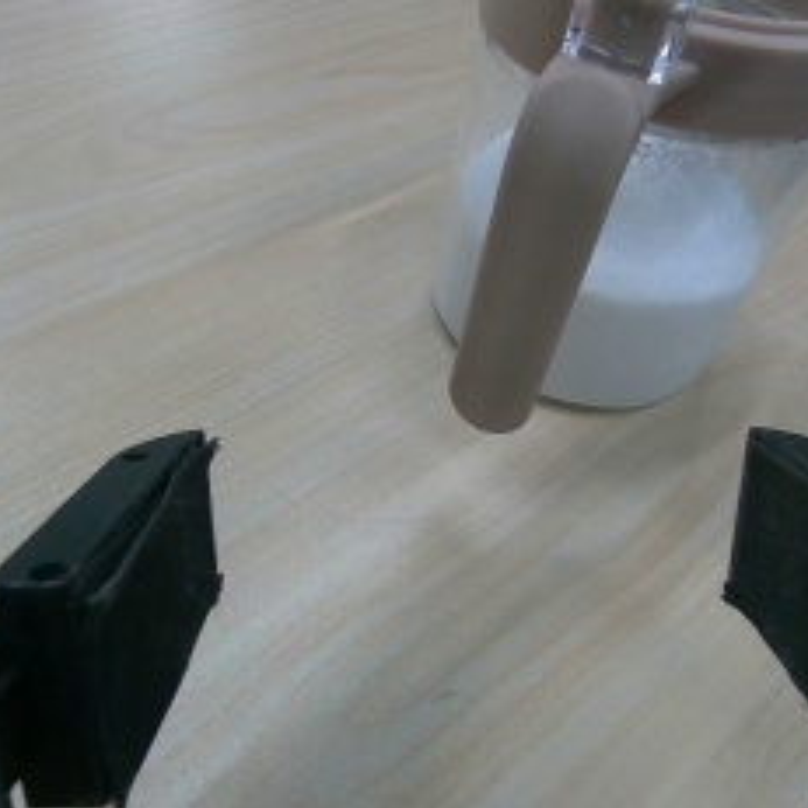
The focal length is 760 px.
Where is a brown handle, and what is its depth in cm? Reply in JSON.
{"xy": [589, 106], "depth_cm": 11.3}
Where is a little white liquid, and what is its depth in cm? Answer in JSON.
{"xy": [676, 257], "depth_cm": 15.9}
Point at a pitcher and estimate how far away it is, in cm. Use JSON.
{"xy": [571, 246], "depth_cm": 12.5}
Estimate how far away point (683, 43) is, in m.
0.120
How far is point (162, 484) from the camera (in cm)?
8.5
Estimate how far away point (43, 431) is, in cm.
16.9
